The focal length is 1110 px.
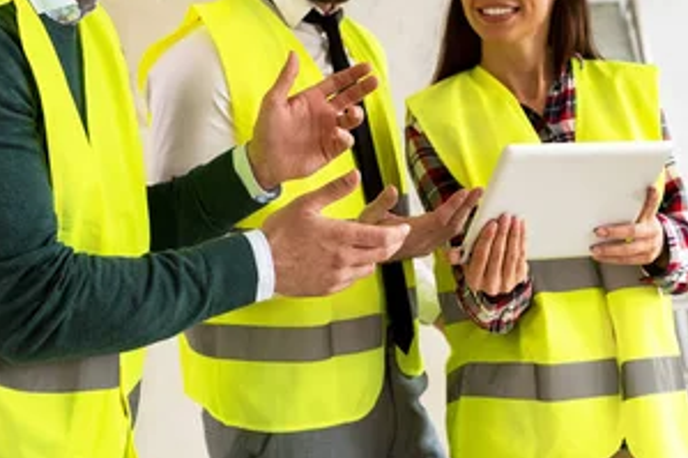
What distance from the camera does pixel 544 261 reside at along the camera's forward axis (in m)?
1.90

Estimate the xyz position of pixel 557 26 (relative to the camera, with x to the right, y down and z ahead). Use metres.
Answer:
(0.41, -0.38, 2.08)

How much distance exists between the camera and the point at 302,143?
1.67 metres

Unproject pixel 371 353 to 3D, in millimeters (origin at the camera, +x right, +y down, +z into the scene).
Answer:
(49, 215, 1958)

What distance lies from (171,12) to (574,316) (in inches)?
97.5

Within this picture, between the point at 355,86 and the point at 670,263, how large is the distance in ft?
2.05

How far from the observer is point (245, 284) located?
133 centimetres

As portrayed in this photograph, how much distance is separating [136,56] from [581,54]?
88.7 inches

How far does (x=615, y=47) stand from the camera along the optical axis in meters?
3.92

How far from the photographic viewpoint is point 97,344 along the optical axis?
1250 mm

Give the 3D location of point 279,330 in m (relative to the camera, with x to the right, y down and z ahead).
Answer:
(-0.11, 0.17, 1.90)

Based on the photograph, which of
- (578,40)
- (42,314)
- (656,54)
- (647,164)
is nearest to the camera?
(42,314)

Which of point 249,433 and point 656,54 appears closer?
point 249,433

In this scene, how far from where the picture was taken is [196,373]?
6.59 ft

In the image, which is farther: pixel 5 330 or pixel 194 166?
pixel 194 166

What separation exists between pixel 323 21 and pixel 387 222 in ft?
1.85

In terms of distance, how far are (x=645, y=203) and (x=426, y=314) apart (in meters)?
0.53

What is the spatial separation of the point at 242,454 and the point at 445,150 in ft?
2.04

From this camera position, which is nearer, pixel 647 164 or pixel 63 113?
pixel 63 113

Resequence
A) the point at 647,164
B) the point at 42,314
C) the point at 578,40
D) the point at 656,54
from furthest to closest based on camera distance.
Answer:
the point at 656,54
the point at 578,40
the point at 647,164
the point at 42,314

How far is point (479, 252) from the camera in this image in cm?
175

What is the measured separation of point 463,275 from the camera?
1.84 m

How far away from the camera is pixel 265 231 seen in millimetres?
1383
